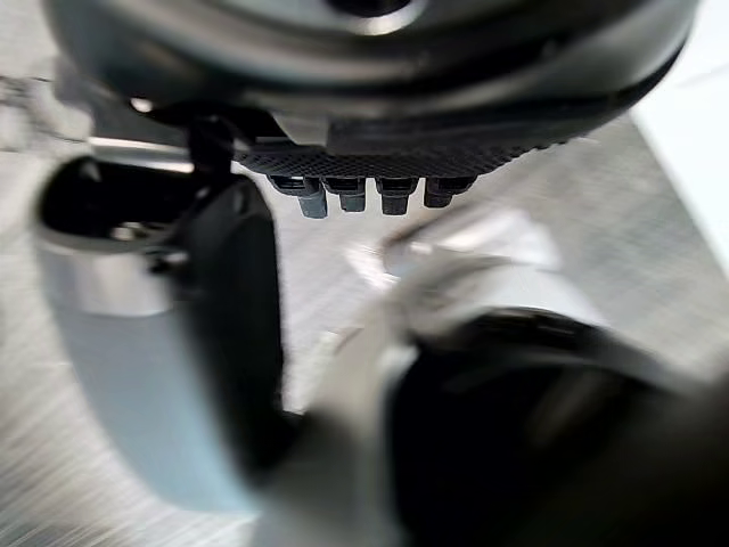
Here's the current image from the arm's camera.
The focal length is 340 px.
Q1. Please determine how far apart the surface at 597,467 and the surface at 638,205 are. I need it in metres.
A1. 0.690

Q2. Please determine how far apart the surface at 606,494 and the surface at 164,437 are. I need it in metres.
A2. 0.077

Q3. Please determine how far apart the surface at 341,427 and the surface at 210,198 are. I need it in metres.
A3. 0.049

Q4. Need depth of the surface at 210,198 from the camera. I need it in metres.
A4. 0.049

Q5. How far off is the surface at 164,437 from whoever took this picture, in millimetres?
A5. 51

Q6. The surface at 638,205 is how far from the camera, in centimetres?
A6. 58.9

